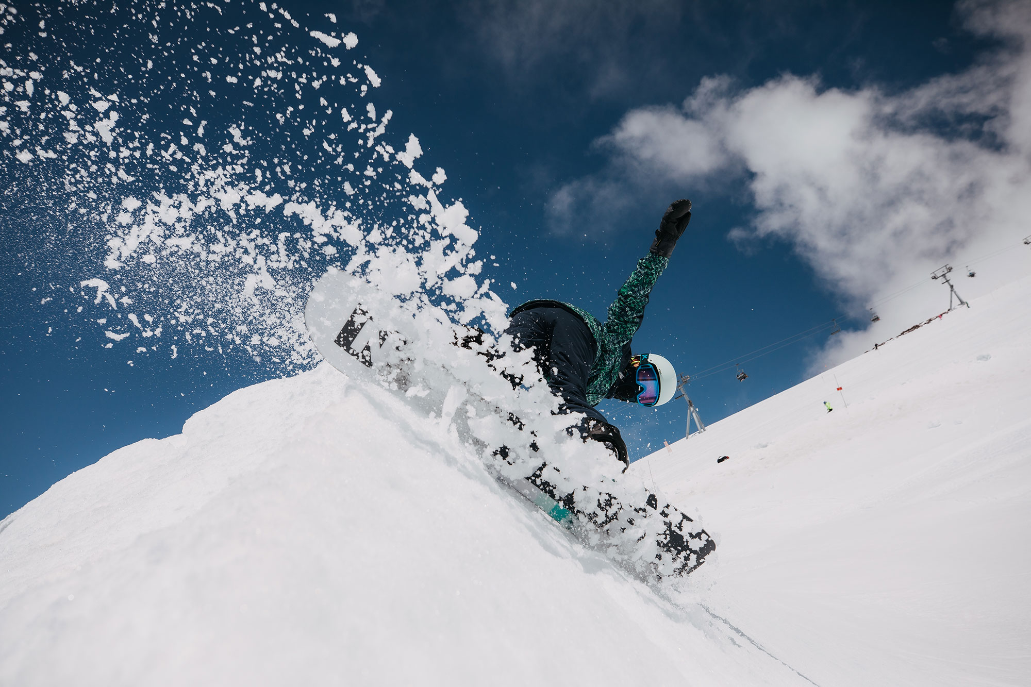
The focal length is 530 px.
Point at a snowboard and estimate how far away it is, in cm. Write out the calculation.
Pixel: (493, 417)
Opposite edges: (316, 284), (694, 568)
Span in the image = sqrt((694 - 316)^2 + (568 - 284)^2) = 473 px
Real span: about 146.0 cm
Distance from the camera = focal length * real span / span in the image = 530 * 146.0 / 473 = 163.6 cm
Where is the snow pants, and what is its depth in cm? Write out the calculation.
Pixel: (559, 353)
Opposite edges: (532, 308), (606, 423)
Span in the image = sqrt((606 - 532)^2 + (423 - 308)^2) = 137 px
Real span: about 56.5 cm
Distance from the camera = focal length * real span / span in the image = 530 * 56.5 / 137 = 218.6 cm
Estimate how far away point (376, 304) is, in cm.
169.8
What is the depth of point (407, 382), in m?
1.625
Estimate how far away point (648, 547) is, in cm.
166.5
